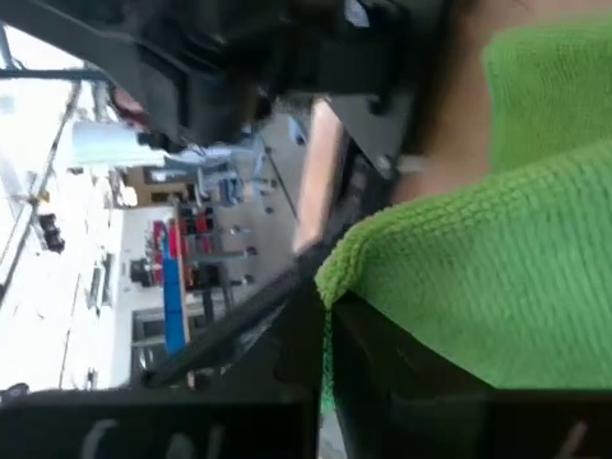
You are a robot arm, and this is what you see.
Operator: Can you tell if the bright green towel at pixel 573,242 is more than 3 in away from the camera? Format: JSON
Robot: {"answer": true}
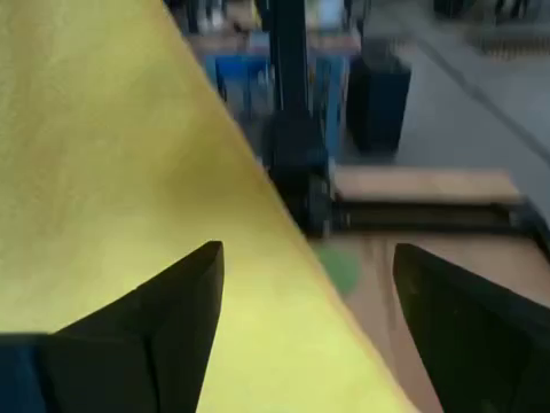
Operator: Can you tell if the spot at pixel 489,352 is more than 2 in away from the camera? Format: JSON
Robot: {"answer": true}
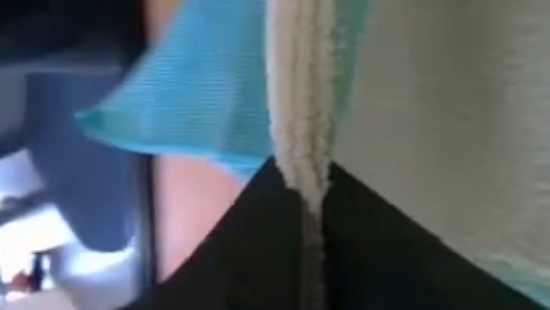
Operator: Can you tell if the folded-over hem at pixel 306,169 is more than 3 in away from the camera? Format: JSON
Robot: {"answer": true}
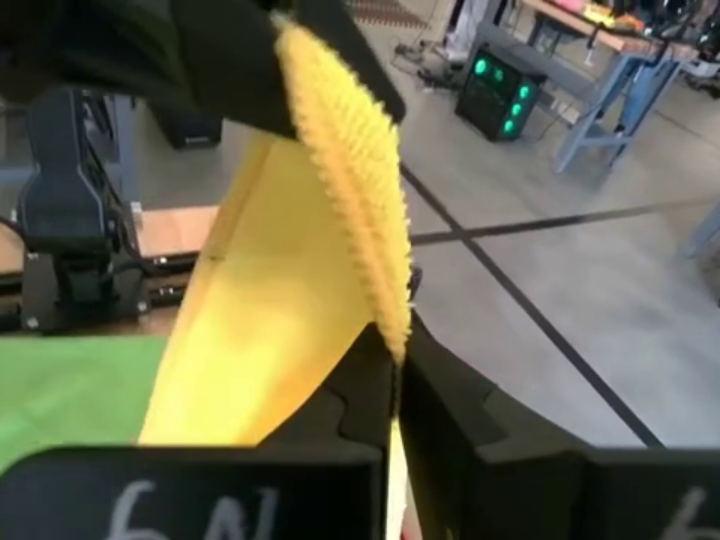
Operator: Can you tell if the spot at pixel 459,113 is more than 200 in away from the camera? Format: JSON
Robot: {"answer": false}
